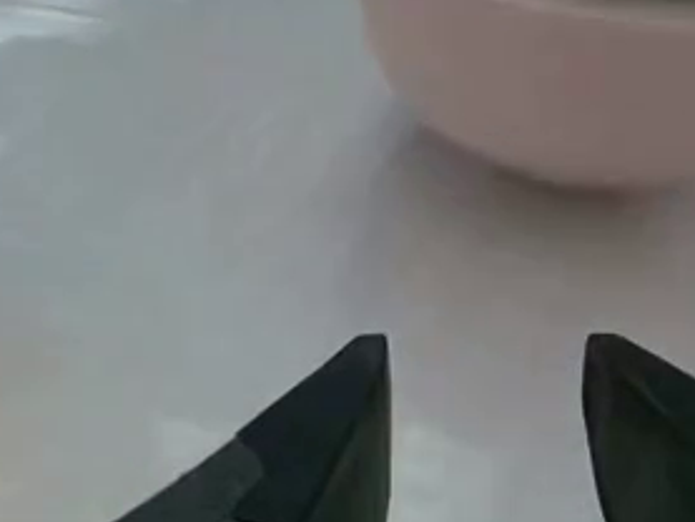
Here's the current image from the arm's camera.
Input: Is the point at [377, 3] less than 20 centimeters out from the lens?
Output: no
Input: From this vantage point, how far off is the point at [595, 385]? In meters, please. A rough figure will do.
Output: 0.10 meters.
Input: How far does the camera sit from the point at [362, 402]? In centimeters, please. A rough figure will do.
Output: Roughly 8 centimeters from the viewpoint.
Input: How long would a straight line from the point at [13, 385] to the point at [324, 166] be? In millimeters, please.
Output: It's about 134 millimeters.
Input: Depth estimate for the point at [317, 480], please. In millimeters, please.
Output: Estimated at 68 millimeters.
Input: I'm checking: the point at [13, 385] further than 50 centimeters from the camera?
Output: no
